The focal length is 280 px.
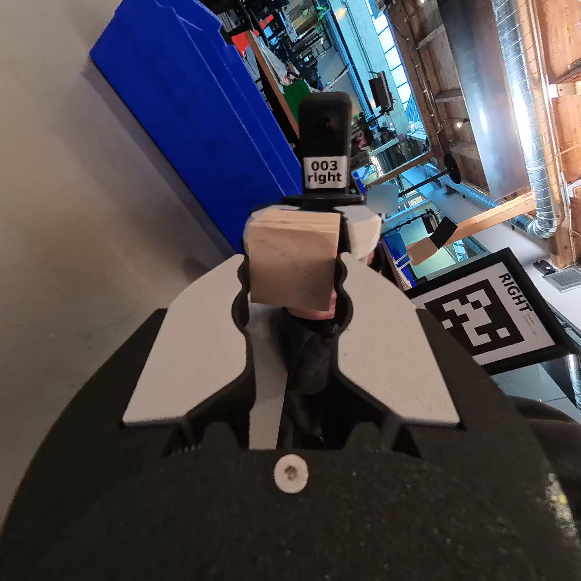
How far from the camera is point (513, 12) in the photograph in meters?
2.460

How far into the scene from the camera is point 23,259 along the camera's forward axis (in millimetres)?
167

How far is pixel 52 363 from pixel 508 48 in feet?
13.814

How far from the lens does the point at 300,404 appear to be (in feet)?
1.274

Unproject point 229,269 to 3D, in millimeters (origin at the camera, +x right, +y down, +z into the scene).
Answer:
(-24, -9, 112)

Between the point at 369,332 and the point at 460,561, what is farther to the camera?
the point at 369,332

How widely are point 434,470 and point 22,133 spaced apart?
0.955 ft

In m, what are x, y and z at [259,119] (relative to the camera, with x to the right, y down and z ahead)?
(-0.051, -0.285, 0.455)

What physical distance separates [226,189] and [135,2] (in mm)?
175

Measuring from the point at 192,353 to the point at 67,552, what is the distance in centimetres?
4.1

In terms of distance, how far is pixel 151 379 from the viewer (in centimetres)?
7.1

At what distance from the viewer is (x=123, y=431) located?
0.061m

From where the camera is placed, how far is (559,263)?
12.600 ft

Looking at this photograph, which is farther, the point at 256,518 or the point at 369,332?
the point at 369,332

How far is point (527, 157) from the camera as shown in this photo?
312.6cm

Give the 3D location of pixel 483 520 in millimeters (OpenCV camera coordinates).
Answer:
(30, 35, 45)

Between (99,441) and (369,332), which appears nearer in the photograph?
(99,441)

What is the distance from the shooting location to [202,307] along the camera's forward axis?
93 millimetres

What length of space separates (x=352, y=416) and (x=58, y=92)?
1.074ft

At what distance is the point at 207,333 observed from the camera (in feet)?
0.276

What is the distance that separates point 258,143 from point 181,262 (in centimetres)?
30.0
